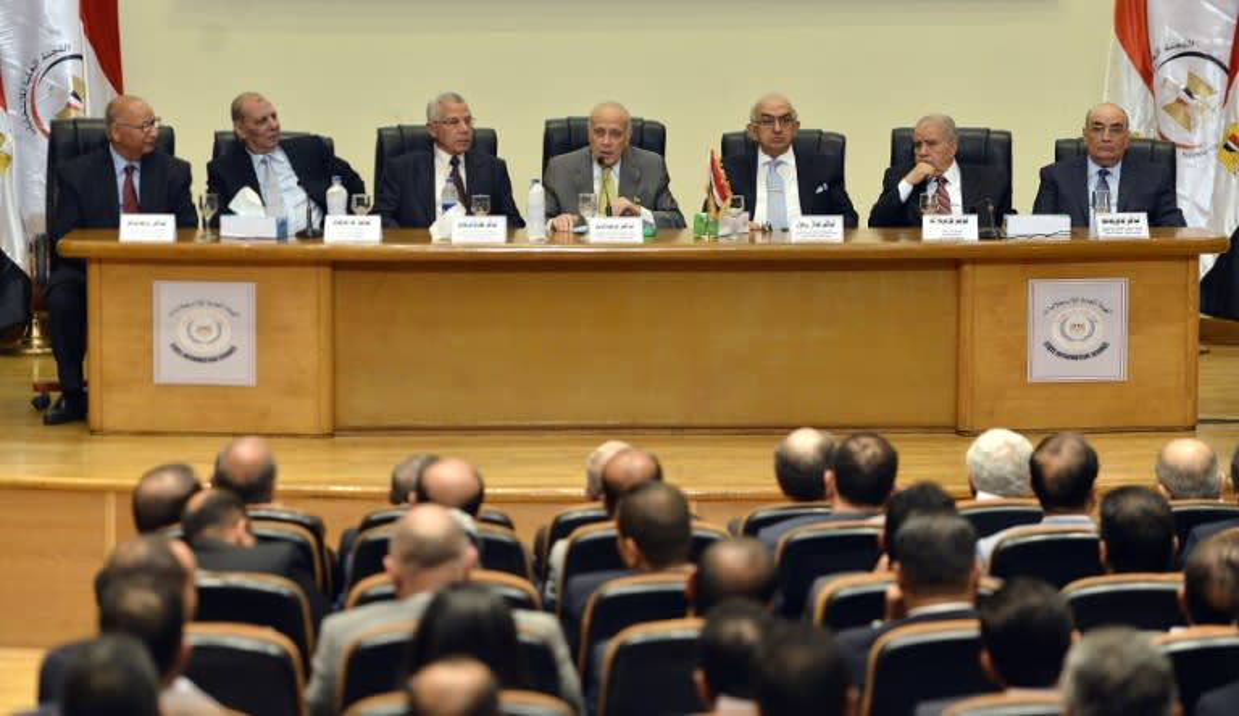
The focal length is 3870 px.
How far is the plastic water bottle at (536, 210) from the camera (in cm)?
1394.5
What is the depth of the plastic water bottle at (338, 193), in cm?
1408.6
